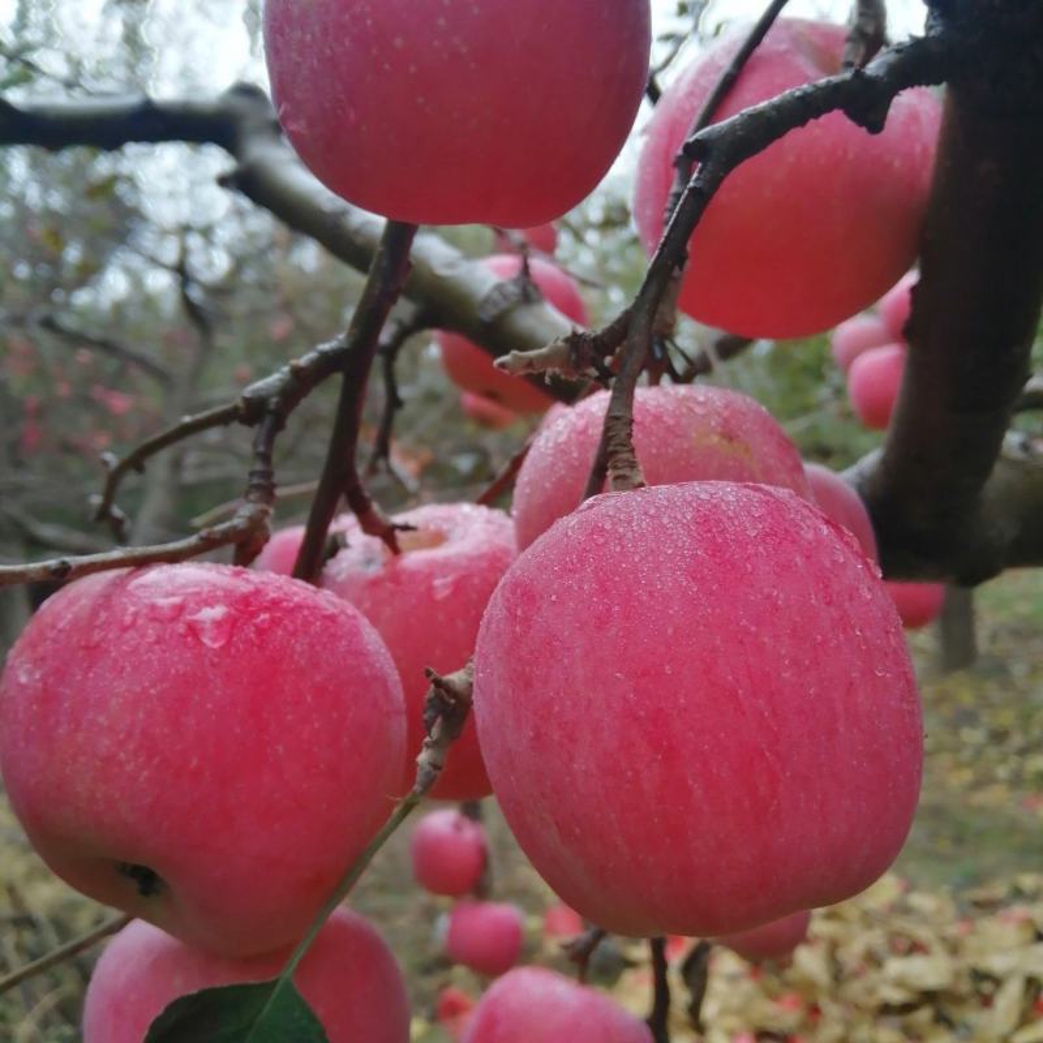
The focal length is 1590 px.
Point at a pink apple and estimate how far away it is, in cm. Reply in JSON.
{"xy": [698, 709], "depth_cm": 25.7}
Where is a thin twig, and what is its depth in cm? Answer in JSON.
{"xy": [353, 403], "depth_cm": 34.8}
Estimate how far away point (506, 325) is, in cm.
45.9
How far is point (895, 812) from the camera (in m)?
0.266
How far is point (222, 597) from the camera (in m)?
0.305
